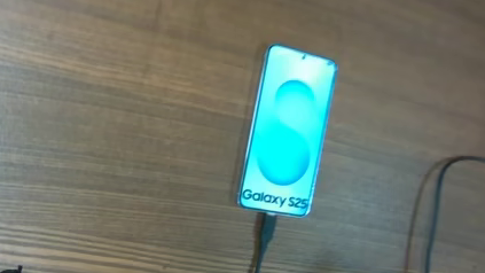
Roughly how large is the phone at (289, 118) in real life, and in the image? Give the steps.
True span ≈ 14.6 cm
Edge pixels: (272, 211), (303, 51)
Apparent span = √((303 - 272)² + (211 - 51)²) = 163 px
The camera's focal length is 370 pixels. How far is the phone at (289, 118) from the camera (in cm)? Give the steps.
Depth = focal length × true span / apparent span = 370 × 14.6 / 163 = 33.1 cm
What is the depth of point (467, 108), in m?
0.400
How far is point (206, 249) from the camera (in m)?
0.327
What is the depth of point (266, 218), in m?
0.339
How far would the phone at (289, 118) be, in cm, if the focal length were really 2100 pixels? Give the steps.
Depth = focal length × true span / apparent span = 2100 × 14.6 / 163 = 188.1 cm
